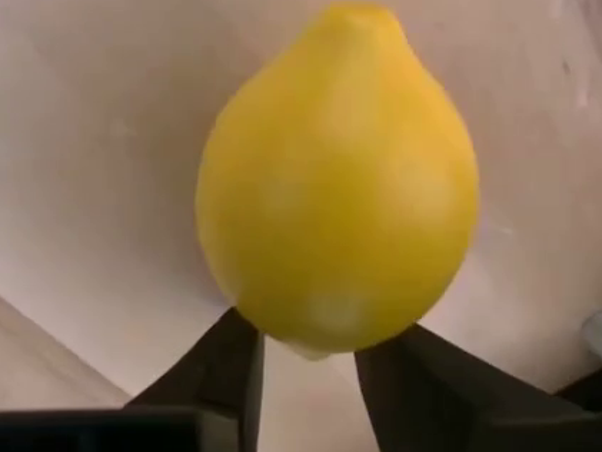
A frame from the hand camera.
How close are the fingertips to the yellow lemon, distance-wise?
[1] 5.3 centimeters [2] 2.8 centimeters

[1] 5.3 centimeters

